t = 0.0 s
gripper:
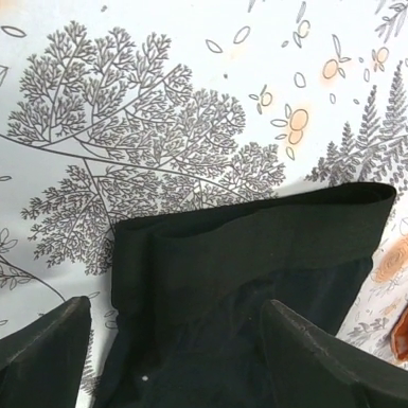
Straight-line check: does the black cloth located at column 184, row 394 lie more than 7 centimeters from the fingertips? yes
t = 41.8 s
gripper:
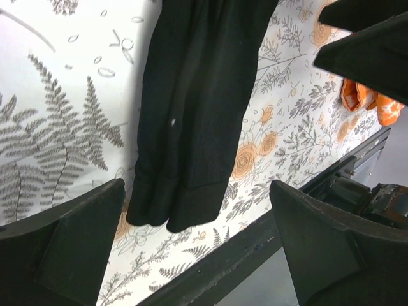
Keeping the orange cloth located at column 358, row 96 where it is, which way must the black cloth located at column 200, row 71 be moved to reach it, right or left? right
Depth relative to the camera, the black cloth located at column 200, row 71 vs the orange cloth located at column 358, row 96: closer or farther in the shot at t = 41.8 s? closer
